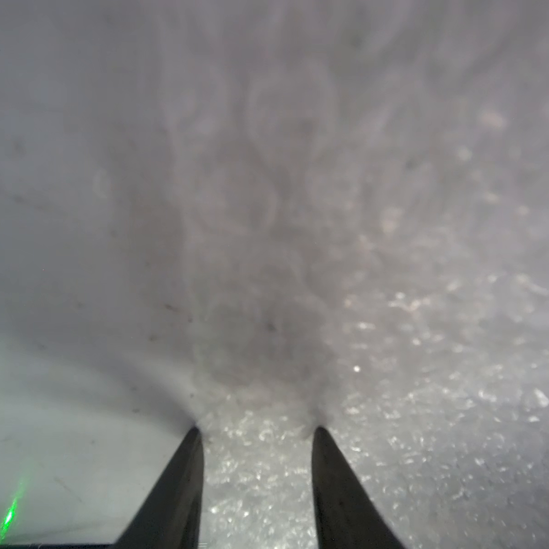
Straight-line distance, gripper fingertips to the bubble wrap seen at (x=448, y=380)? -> 2.2 inches away.
